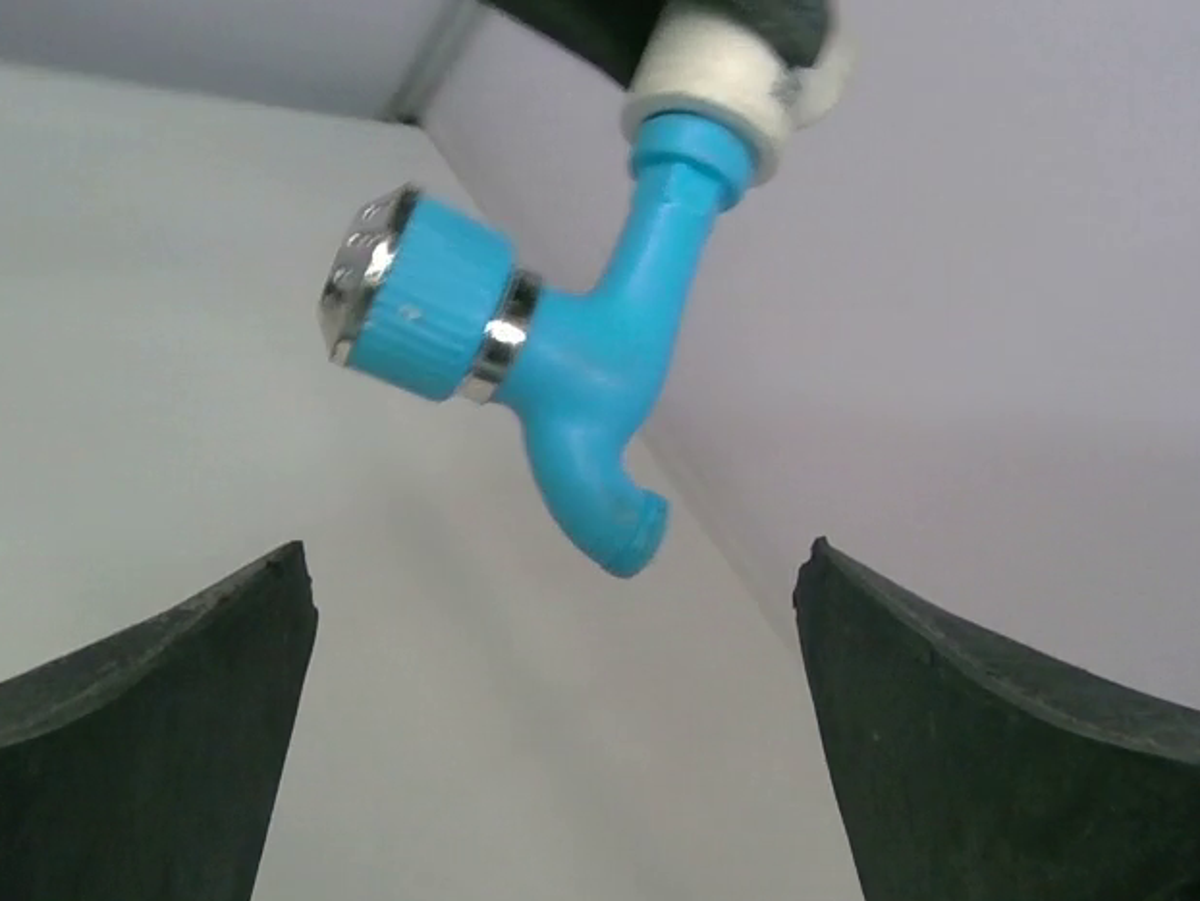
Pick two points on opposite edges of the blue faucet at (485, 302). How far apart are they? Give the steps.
Physical size: about 6.9 cm
Opposite edges: (334, 264), (673, 349)
Size in pixels = sqrt((673 - 334)^2 + (349 - 264)^2) = 349 px
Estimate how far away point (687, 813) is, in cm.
56.4
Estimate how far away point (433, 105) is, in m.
0.891
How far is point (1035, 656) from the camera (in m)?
0.093
